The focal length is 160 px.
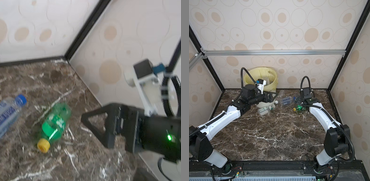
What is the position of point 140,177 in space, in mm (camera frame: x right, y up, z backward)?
(26, -44, -97)

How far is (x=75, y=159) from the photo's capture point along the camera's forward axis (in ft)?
1.552

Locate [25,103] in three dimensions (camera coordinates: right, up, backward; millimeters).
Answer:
(-189, -35, -431)

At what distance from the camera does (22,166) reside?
1.189 feet

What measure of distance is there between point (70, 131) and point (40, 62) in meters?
0.295

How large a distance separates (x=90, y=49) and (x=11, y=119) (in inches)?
20.48

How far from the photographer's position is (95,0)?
25.78 inches

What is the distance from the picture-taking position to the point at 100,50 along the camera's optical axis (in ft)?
2.450

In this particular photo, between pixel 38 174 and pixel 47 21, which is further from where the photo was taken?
pixel 47 21

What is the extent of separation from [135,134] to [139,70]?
10.6cm

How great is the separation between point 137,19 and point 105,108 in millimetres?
489

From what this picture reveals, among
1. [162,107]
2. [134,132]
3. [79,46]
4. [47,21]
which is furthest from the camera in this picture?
[79,46]

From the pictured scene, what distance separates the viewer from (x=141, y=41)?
65.3 centimetres

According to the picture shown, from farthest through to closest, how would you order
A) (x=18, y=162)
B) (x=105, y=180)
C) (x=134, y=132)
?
(x=105, y=180) → (x=18, y=162) → (x=134, y=132)

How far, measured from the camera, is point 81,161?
484 millimetres

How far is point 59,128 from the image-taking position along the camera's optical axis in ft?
1.421

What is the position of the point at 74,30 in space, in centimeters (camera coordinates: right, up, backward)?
(-7.8, 25.6, -71.9)

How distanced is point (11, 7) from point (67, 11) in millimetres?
236

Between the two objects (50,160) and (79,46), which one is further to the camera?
(79,46)

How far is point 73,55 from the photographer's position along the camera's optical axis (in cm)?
81.2

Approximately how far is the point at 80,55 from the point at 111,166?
1.600 ft

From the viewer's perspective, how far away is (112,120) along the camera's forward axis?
256 mm

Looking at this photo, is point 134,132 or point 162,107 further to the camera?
point 162,107
